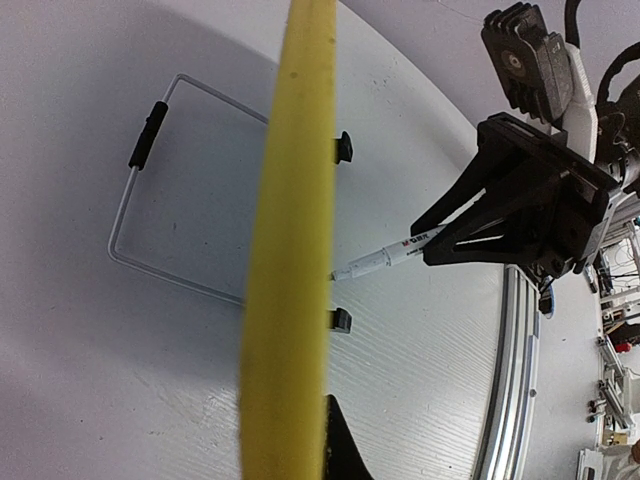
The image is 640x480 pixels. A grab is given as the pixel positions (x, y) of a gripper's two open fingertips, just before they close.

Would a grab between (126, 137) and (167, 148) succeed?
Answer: Yes

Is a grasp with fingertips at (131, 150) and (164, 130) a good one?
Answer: No

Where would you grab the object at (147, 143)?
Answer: [[126, 136], [167, 151]]

